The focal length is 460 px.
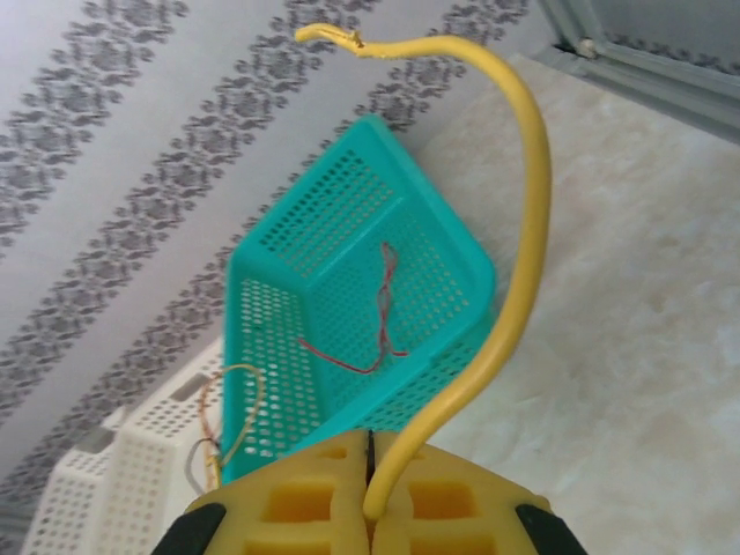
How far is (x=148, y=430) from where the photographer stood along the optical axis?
619mm

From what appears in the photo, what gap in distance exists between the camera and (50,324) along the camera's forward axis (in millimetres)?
638

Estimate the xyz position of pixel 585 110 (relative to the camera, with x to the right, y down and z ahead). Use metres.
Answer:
(0.208, -0.166, 0.436)

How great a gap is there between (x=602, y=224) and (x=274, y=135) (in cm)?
38.6

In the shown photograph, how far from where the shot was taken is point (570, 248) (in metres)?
0.368

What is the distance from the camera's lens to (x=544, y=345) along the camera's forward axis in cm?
34.1

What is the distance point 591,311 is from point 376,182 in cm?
31.2

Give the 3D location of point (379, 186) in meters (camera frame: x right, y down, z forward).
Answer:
(0.012, -0.118, 0.562)

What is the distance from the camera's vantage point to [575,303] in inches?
13.41

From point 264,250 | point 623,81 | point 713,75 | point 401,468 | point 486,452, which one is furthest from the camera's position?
point 264,250

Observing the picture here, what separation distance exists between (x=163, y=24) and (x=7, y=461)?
769mm

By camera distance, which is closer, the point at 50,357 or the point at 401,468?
the point at 401,468

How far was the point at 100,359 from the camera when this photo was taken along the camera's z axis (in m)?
0.691

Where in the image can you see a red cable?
(382, 313)

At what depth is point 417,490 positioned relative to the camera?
7.1cm

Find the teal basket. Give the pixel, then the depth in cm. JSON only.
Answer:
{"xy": [267, 290], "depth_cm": 56.5}

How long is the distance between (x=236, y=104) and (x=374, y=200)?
0.643ft

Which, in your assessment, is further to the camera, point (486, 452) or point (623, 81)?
point (623, 81)

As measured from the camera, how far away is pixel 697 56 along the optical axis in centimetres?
41.5
